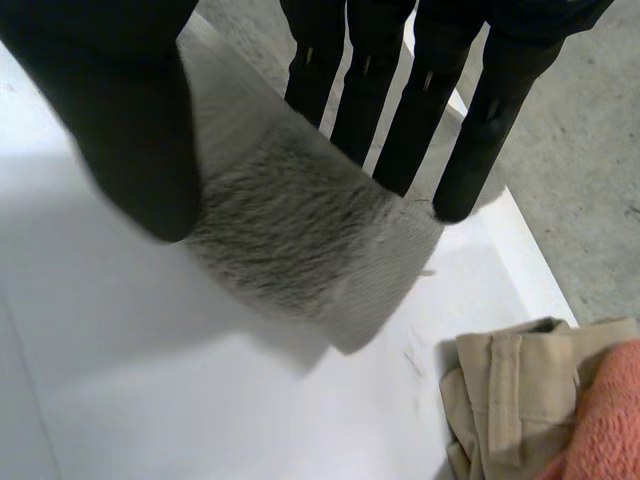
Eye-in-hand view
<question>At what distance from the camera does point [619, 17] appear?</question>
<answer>Depth: 0.429 meters.</answer>
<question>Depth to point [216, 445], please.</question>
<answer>0.171 meters or so.</answer>
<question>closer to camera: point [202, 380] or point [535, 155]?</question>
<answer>Looks like point [202, 380].</answer>
